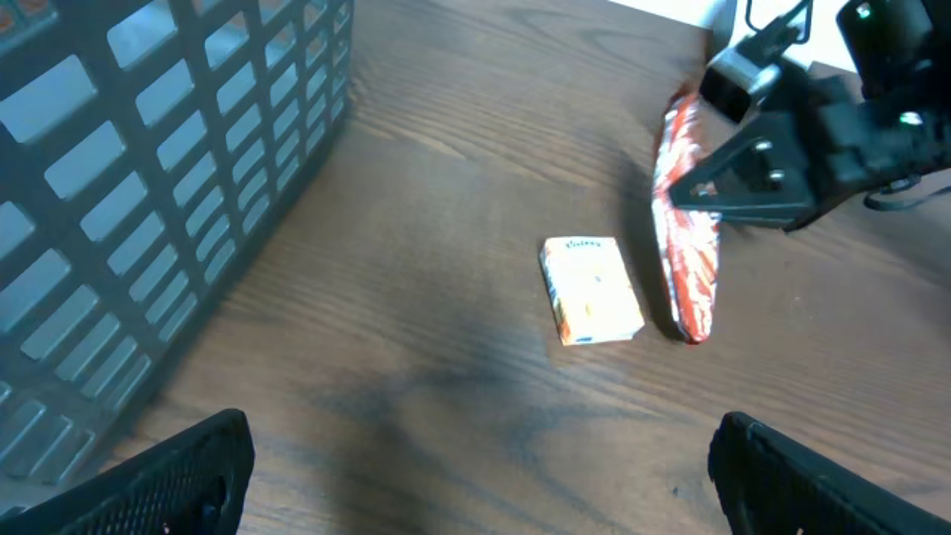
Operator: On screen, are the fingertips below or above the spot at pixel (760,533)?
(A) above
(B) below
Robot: A
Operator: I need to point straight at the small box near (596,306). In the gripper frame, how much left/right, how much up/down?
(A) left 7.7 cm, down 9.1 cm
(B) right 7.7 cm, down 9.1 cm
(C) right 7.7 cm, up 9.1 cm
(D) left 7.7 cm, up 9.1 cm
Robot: B
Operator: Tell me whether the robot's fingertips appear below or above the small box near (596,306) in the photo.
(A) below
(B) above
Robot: A
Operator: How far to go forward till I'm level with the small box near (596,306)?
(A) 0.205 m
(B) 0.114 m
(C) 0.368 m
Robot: A
